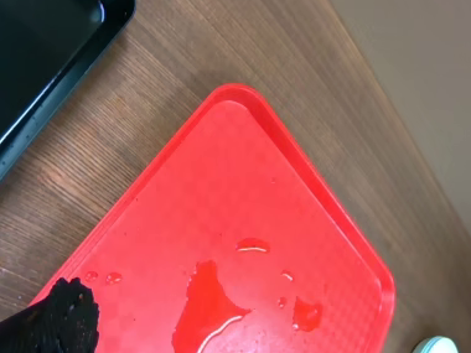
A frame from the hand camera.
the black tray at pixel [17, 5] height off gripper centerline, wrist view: Up: 0.05 m
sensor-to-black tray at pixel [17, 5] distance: 0.27 m
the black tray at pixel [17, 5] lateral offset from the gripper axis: Left: 0.18 m
